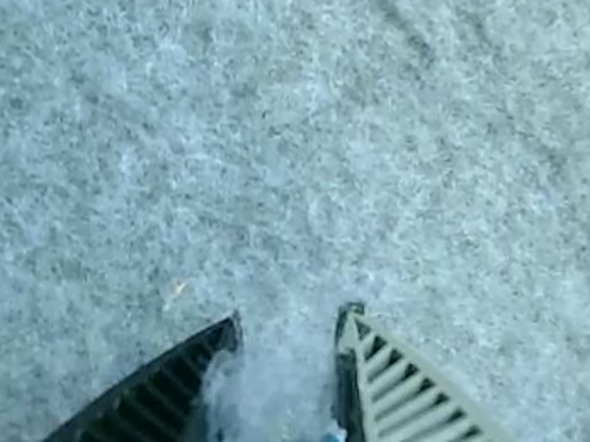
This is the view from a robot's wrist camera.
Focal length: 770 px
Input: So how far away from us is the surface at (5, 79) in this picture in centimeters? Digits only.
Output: 13.3
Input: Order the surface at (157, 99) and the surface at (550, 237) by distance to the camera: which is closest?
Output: surface at (157, 99)
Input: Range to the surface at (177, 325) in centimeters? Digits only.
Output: 13.9
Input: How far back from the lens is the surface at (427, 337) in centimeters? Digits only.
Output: 15.3
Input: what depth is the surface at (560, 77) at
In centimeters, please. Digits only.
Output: 16.5
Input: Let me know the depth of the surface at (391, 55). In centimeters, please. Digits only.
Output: 15.5
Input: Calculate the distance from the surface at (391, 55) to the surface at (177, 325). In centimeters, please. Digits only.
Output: 6.8
